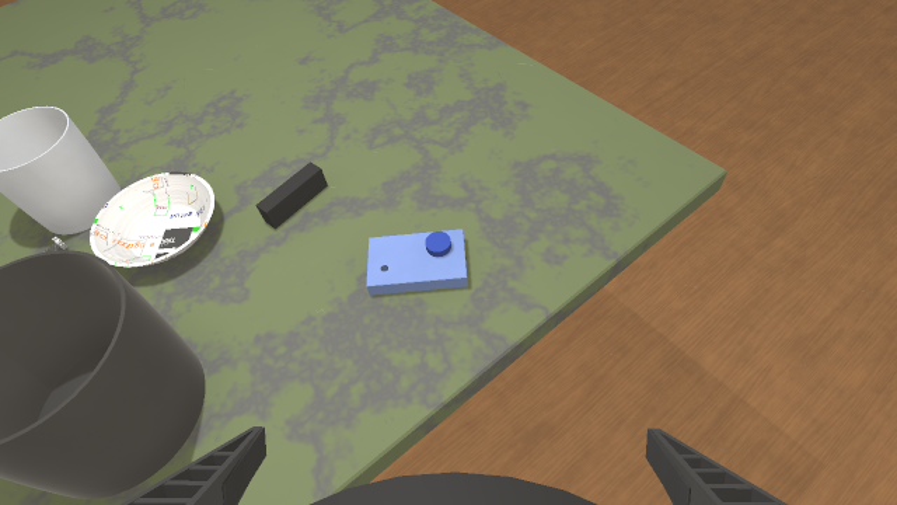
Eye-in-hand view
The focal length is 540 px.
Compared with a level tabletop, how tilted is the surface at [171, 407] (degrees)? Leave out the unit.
88

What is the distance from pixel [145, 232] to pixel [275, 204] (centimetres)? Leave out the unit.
14.1

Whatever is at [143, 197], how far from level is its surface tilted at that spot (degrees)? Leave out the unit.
48

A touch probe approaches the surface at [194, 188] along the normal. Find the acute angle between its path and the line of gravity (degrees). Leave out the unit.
49

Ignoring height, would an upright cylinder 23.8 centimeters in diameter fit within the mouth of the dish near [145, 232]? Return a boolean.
False

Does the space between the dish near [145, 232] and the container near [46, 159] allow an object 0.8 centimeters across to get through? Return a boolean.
True

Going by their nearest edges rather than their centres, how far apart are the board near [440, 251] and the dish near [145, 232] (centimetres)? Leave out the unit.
15.2

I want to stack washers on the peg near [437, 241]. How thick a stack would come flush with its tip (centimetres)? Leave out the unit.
0.8

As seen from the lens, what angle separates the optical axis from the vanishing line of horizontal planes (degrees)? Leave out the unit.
53

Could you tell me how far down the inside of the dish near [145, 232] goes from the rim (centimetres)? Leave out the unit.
2.3

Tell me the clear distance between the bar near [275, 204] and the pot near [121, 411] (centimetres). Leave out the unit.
13.0

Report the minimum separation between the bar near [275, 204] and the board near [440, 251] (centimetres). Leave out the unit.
9.3

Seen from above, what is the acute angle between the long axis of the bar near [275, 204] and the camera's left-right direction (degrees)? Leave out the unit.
50

